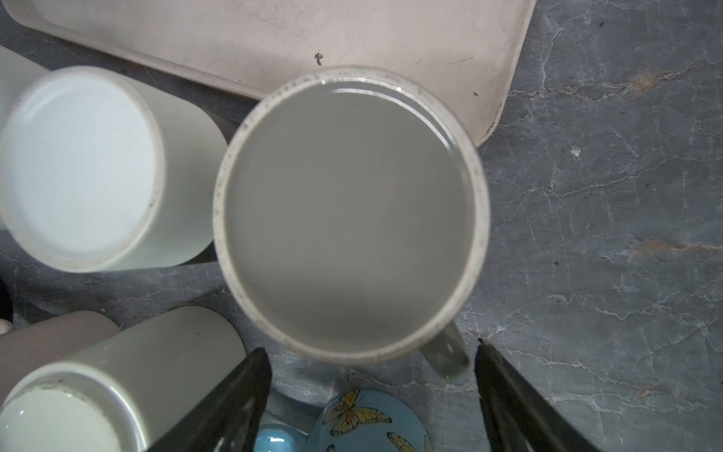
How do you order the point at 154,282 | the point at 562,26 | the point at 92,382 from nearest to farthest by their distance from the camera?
the point at 92,382 → the point at 562,26 → the point at 154,282

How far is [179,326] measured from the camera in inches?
6.39

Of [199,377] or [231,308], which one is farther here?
[231,308]

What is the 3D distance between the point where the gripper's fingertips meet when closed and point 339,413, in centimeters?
9.6

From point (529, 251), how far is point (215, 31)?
268 millimetres

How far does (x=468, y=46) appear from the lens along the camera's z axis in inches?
6.76

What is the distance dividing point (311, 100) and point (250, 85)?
0.483ft

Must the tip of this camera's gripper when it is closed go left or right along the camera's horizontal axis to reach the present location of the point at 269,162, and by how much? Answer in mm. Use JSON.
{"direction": "left", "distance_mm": 28}

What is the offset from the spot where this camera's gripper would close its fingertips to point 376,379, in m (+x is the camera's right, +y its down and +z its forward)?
(0.005, 0.057, 0.086)

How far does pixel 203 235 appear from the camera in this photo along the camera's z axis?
0.352 feet

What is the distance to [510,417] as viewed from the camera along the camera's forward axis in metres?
0.072

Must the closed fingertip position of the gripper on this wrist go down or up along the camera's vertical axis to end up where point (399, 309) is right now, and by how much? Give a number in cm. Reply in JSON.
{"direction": "up", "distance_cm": 2.7}

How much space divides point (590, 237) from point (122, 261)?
243 millimetres

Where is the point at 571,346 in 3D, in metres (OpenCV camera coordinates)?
(0.131, 0.080, 0.168)

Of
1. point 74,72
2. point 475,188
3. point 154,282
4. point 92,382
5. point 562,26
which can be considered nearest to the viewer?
point 475,188

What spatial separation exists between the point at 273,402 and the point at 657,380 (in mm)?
257

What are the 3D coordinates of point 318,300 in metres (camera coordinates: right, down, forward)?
(-0.015, 0.022, 0.071)

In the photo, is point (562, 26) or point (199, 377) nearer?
point (199, 377)

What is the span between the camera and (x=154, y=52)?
0.631 ft

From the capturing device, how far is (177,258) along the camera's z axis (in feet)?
0.351

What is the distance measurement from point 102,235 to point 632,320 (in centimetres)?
27.9

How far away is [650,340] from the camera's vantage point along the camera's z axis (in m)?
0.164

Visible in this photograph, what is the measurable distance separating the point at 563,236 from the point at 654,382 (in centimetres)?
10.3

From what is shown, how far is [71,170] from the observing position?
8.9 centimetres

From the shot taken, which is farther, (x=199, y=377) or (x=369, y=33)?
(x=369, y=33)

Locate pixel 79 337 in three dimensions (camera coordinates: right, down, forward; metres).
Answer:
(-0.205, 0.079, 0.179)

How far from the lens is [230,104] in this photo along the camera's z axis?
0.624 feet
